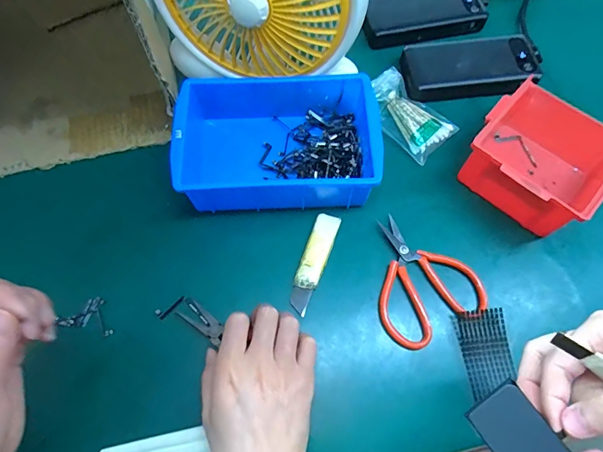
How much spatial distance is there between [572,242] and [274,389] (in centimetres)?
33.6

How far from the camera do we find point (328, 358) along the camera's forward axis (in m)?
0.372

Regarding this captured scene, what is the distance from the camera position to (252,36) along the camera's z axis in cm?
40.6

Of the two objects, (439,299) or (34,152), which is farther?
(34,152)

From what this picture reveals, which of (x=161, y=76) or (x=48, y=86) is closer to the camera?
(x=161, y=76)

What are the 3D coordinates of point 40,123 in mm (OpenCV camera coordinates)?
(-308, -121, 473)

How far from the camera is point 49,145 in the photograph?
45.7 cm

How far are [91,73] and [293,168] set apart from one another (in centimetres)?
29.0

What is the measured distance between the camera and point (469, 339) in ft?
1.225

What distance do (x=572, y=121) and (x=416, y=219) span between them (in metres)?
0.203

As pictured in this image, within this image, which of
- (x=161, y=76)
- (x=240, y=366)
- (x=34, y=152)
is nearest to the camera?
(x=240, y=366)

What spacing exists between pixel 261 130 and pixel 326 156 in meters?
0.088

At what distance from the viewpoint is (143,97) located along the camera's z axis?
1.592 feet

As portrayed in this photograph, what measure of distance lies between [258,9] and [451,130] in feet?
0.814

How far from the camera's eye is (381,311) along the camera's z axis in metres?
0.383

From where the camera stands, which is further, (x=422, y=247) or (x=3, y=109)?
(x=3, y=109)

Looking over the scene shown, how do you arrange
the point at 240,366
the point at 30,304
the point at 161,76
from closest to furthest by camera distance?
the point at 30,304, the point at 240,366, the point at 161,76

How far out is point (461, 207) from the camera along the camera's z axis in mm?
431

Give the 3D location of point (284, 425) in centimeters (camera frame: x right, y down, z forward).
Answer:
(-1.3, 14.9, 30.0)

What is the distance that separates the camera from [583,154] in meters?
0.437

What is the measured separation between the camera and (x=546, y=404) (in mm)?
220

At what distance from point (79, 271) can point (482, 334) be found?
0.407 metres

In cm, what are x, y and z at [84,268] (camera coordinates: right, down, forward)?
(-22.8, 4.5, 42.2)
